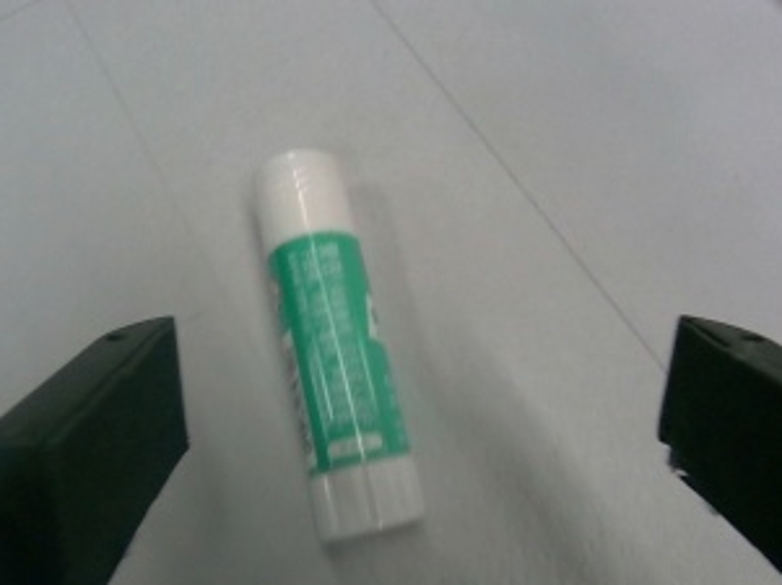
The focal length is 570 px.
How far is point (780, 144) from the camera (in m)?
0.16
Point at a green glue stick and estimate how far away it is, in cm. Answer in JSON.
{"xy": [365, 490], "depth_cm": 14.2}
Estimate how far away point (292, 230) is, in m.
0.15
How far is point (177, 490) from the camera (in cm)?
15.0
